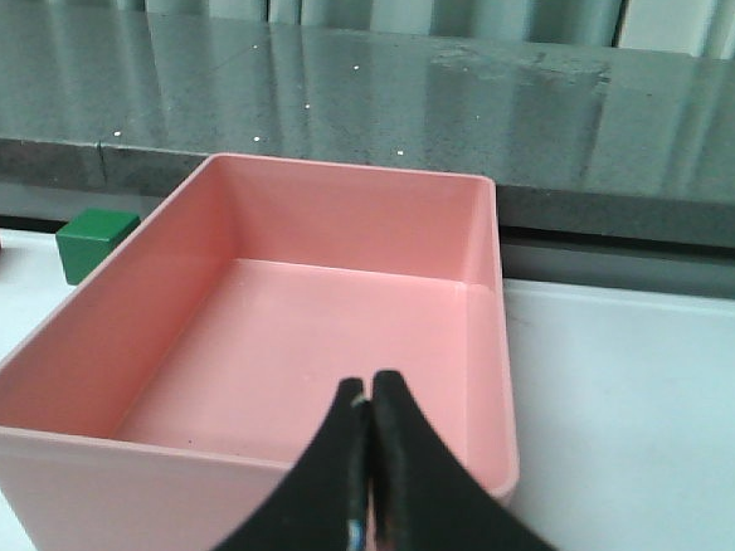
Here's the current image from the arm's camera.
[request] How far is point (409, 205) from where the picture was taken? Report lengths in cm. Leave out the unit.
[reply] 50.9
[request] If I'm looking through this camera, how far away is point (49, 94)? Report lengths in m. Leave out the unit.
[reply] 0.685
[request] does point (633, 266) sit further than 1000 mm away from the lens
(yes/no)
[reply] No.
